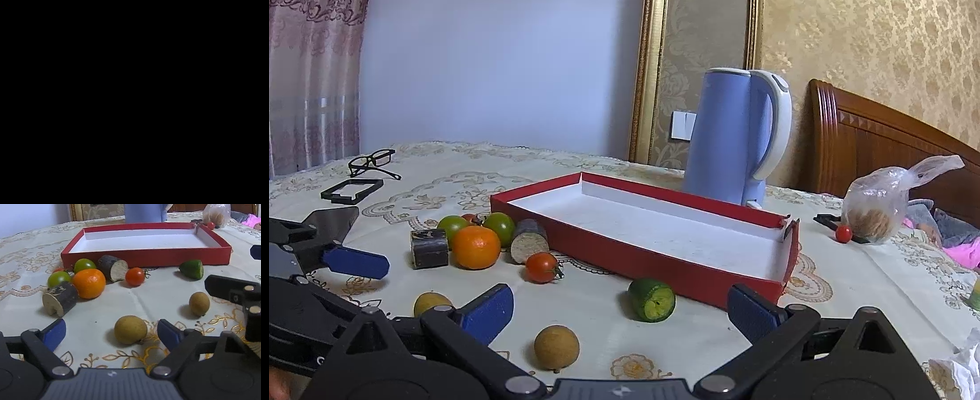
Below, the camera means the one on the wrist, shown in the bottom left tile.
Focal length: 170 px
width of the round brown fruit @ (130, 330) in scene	3 cm.
